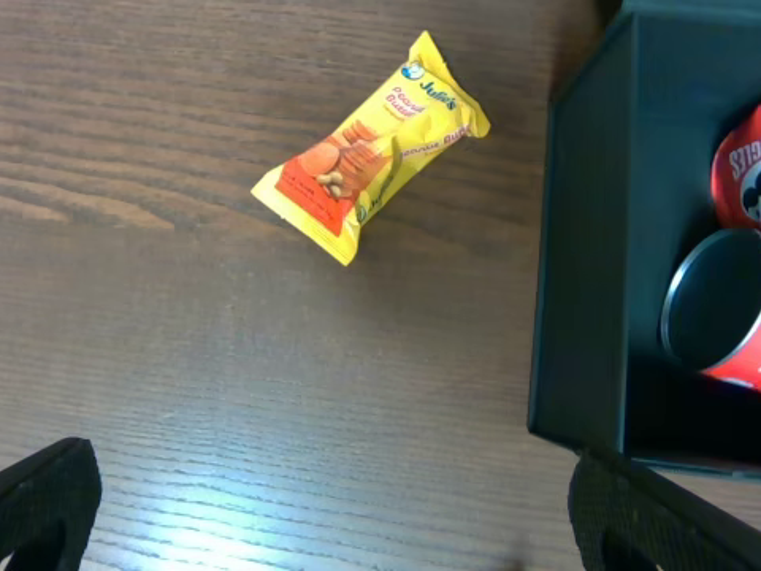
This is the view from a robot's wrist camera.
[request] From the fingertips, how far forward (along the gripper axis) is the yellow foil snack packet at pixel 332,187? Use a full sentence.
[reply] To be level with the yellow foil snack packet at pixel 332,187, the gripper must still advance 0.179 m.
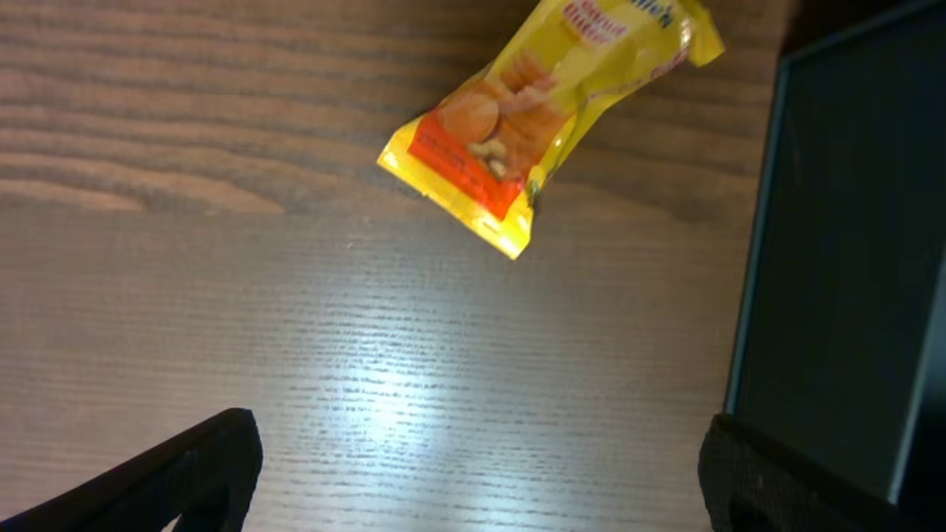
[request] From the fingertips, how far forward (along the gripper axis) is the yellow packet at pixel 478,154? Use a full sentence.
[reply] To be level with the yellow packet at pixel 478,154, the gripper must still advance 0.097 m.
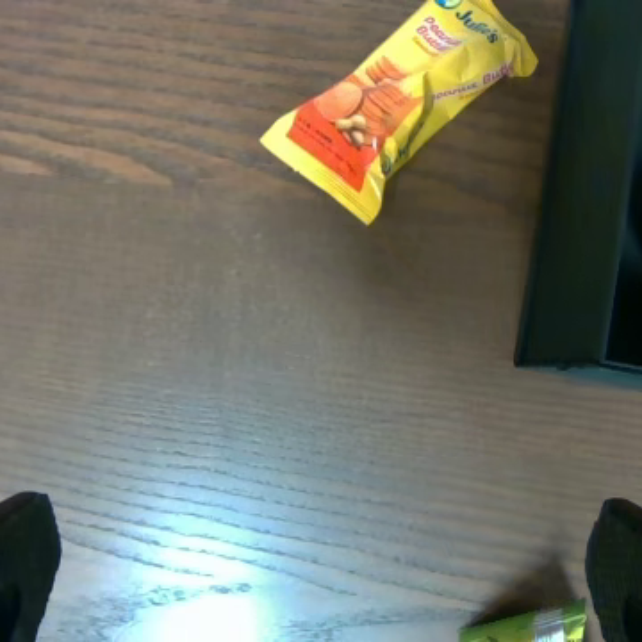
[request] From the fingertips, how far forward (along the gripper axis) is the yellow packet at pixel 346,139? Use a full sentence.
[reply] To be level with the yellow packet at pixel 346,139, the gripper must still advance 0.191 m.
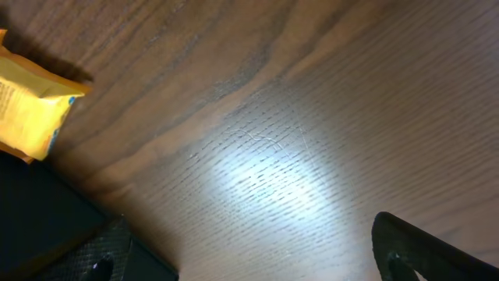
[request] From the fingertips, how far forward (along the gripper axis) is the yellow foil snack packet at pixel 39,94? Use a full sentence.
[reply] To be level with the yellow foil snack packet at pixel 39,94, the gripper must still advance 0.070 m.
